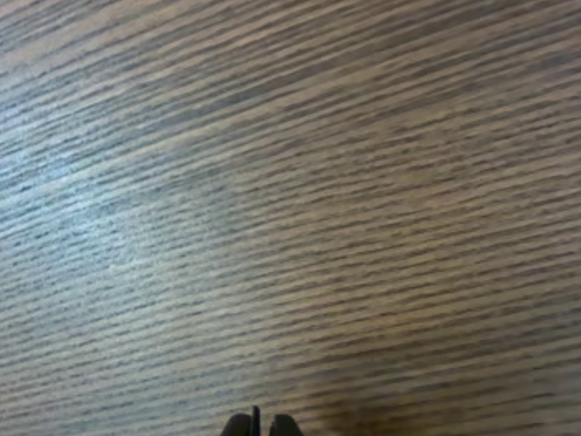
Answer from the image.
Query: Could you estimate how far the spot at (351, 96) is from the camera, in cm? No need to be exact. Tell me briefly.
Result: 10 centimeters from the camera.
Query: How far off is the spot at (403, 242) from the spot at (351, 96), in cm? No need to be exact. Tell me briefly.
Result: About 3 centimeters apart.
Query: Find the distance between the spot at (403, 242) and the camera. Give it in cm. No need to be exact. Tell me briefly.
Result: It's about 11 centimeters away.
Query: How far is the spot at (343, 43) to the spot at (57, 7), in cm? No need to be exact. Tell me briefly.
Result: They're about 6 centimeters apart.
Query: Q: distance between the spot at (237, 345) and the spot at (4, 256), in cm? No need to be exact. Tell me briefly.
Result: 6 centimeters
